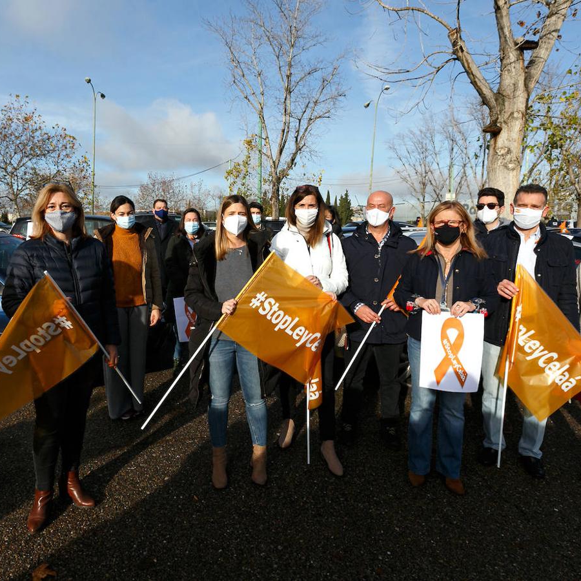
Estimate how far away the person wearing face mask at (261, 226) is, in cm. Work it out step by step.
Edges: (259, 203), (265, 244)
Physical size ≈ 29.4 cm
Size in the image = √((265 − 259)² + (244 − 203)²) = 41 px
Focal length ≈ 450 px
Distance = focal length × physical size / size in the image = 450 × 29.4 / 41 = 322.7 cm
